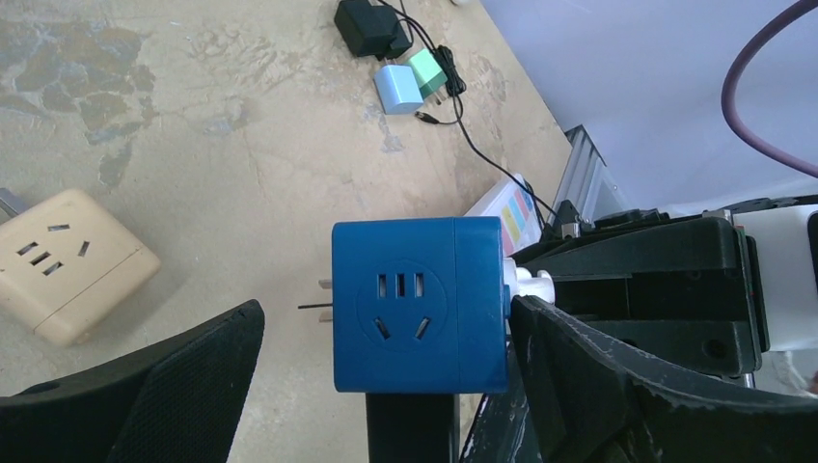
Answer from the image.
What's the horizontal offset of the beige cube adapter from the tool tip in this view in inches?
left: 6.0 inches

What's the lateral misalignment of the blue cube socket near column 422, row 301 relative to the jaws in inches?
right: 0.4 inches

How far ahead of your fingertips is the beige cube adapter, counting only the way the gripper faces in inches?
1.5 inches

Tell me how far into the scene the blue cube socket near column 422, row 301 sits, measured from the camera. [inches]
5.1 inches

